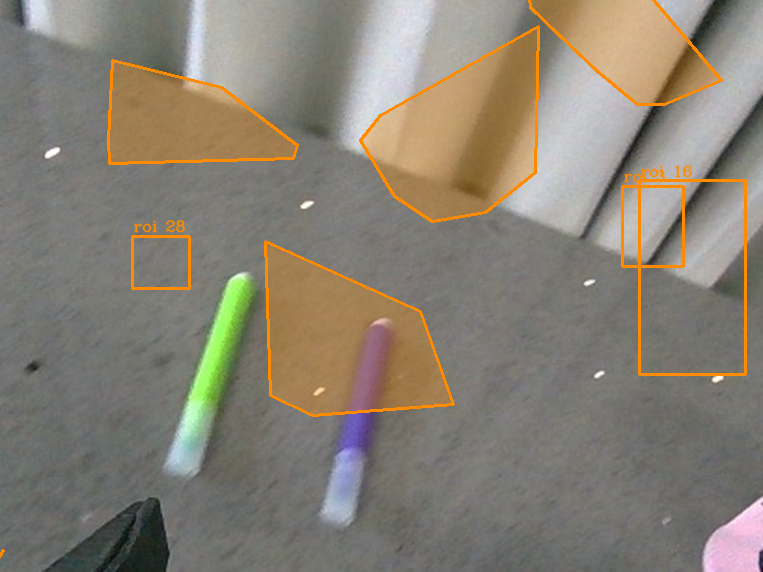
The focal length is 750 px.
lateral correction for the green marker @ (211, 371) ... left
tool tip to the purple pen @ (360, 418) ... 29.8cm
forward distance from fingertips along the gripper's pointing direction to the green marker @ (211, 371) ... 26.0cm
